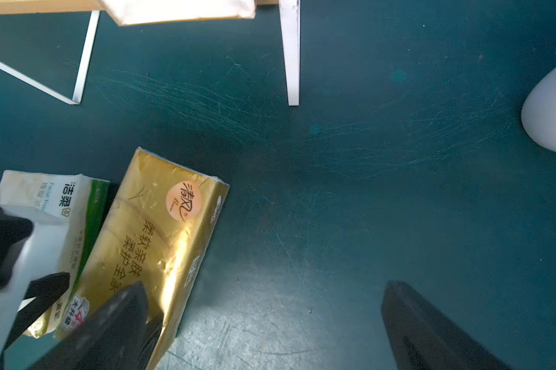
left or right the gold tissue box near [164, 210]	left
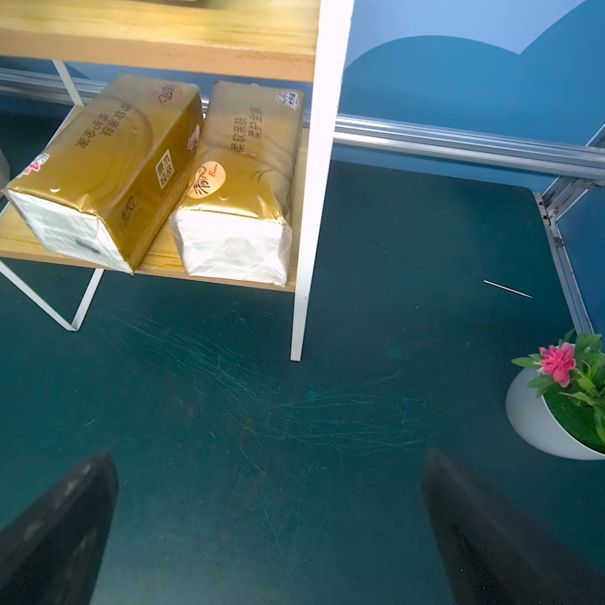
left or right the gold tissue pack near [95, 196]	left
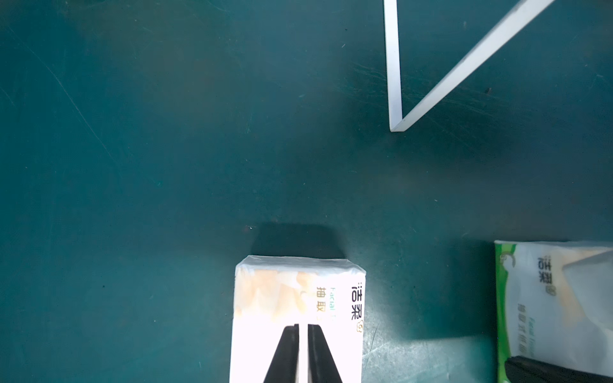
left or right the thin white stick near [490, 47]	right
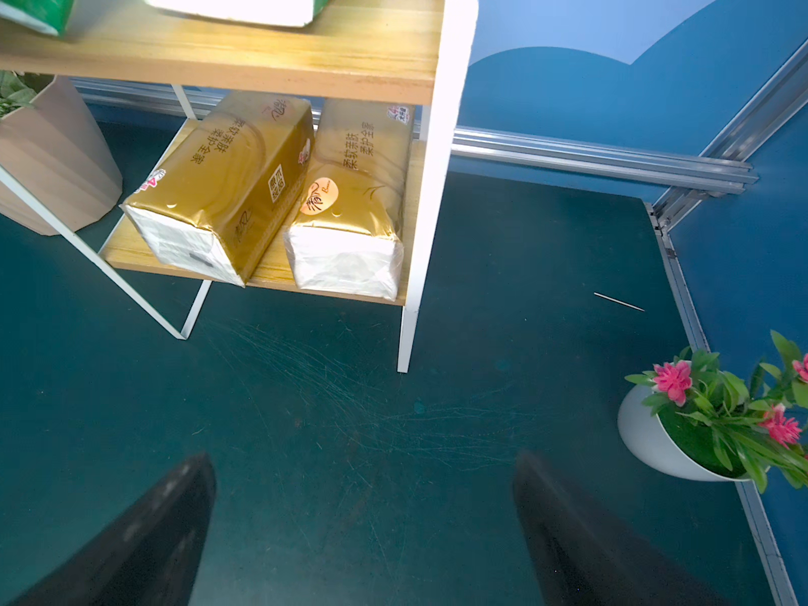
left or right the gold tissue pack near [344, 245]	left
